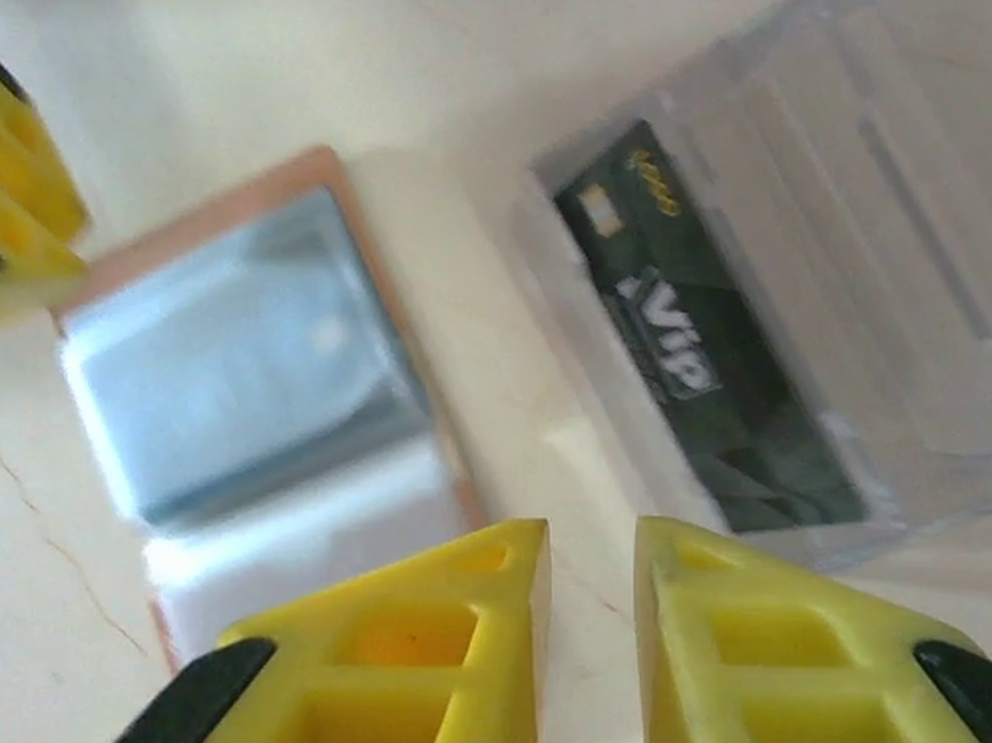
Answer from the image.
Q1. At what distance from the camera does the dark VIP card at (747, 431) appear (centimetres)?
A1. Approx. 17.3 centimetres

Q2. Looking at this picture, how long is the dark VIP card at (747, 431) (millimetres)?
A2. Approx. 94 millimetres

